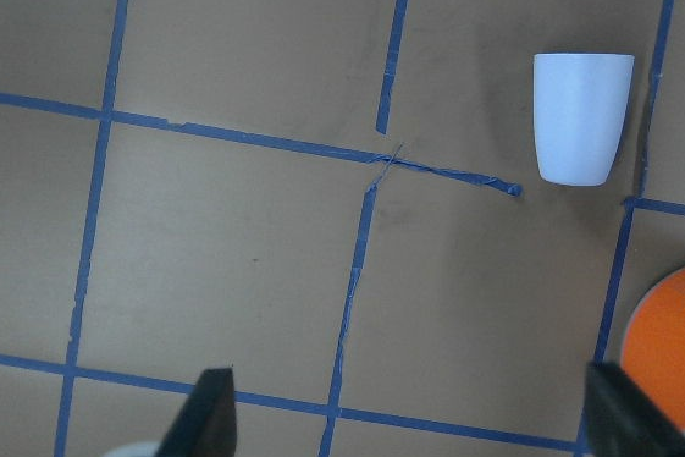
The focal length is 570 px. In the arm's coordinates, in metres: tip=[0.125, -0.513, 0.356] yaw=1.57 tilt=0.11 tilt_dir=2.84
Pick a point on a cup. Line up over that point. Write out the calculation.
Cup: pixel (583, 88)
Spot straight below the gripper: (368, 235)
Gap right in the image: about 0.169 m
Gap up in the image: about 0.120 m
Image right, in the arm's axes = (cos(yaw), sin(yaw)) = (cos(1.57), sin(1.57)) = (0.001, 1.000)
Image up, in the arm's axes = (-sin(yaw), cos(yaw)) = (-1.000, 0.001)
Move = gap right * image right + gap up * image up = 0.169 * (0.001, 1.000) + 0.120 * (-1.000, 0.001) = (-0.120, 0.169) m
New position = tip + move = (0.125, -0.513) + (-0.120, 0.169) = (0.005, -0.344) m
Distance to move = sqrt((-0.120)^2 + 0.169^2) = 0.207 m
Lined up before moving (within 0.02 m)? 0.207 >= 0.02, so no
